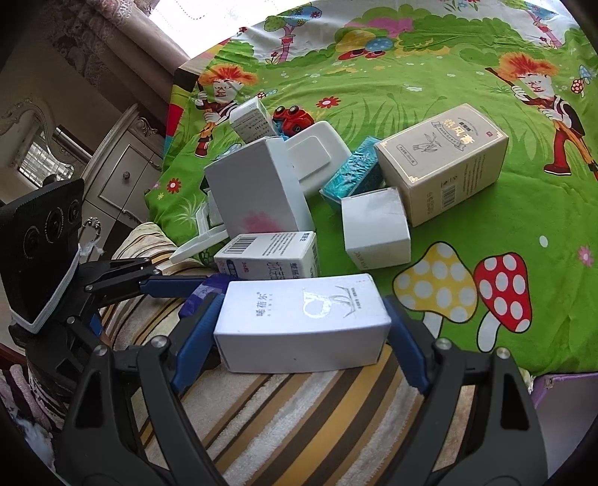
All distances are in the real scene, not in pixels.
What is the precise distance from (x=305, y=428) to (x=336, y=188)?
15.9 centimetres

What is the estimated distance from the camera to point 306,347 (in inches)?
3.79

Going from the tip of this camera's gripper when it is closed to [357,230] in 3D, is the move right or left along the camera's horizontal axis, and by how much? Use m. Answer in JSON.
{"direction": "right", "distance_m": 0.033}

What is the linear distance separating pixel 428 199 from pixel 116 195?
851mm

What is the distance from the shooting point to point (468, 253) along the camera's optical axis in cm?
13.5

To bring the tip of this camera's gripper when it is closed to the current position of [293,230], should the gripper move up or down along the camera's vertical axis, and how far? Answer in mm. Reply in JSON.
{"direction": "up", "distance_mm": 38}

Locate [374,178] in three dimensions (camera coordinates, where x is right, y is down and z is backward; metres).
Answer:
(0.058, -0.044, -0.177)

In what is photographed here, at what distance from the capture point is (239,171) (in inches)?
6.63

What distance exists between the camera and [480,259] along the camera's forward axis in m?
0.128

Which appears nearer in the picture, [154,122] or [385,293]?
[385,293]

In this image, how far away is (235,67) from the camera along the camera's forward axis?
0.415 metres

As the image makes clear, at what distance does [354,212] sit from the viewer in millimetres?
145

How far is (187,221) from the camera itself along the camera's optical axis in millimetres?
303

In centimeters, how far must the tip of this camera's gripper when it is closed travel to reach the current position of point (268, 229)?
6.9

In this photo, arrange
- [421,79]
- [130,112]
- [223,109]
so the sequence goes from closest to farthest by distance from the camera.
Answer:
[421,79] → [223,109] → [130,112]

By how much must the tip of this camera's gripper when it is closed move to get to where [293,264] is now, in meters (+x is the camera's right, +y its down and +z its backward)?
(-0.007, -0.017, -0.010)

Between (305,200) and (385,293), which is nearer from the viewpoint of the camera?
(385,293)

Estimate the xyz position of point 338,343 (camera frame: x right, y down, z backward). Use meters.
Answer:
(0.017, 0.051, -0.096)

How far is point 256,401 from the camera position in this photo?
92 mm

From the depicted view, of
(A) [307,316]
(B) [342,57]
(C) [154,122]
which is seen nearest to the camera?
(A) [307,316]

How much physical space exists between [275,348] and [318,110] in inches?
11.91

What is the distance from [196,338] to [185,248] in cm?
13.6

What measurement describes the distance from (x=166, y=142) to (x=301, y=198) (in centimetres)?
38.6

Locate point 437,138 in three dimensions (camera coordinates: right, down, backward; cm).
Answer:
(9.2, -6.5, -12.9)

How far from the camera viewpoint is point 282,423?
0.262 feet

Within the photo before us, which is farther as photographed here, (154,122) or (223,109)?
(154,122)

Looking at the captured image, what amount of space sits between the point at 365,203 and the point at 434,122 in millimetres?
86
